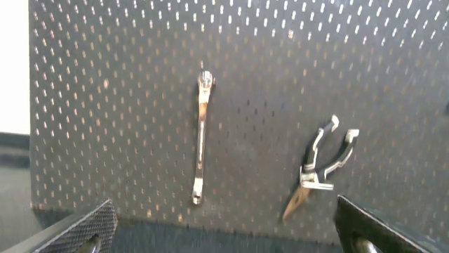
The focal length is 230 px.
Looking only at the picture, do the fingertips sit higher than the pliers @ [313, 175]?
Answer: No.
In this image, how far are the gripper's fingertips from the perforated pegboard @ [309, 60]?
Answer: Roughly 11.6 inches.
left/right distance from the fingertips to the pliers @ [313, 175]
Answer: 5.0 inches to the right.
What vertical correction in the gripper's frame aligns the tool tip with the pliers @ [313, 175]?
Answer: 5.5 inches down.
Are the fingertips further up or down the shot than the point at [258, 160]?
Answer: Down.
